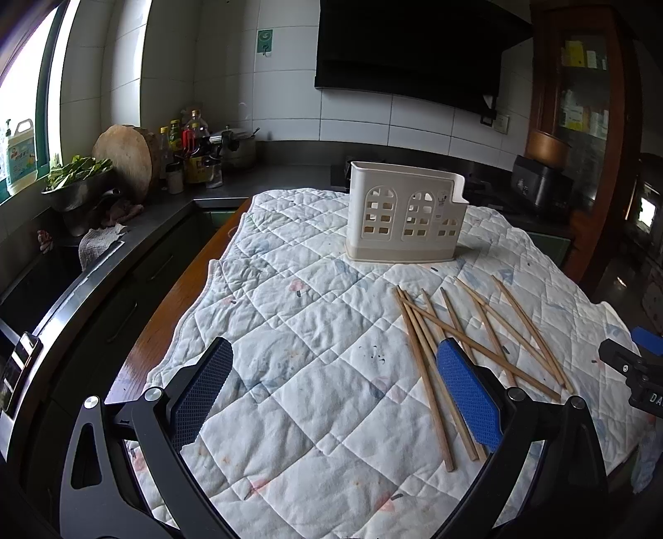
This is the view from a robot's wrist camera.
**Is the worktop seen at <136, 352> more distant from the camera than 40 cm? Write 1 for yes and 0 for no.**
0

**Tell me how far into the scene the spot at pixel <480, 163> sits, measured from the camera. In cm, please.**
Maybe 113.6 cm.

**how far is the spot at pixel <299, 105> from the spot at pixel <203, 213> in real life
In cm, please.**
I'd say 69.4 cm.

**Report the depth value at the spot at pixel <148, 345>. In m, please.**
That's 0.238 m.

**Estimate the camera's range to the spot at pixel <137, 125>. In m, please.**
The depth is 0.622 m.

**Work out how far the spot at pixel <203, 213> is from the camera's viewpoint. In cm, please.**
Depth: 74.1 cm.

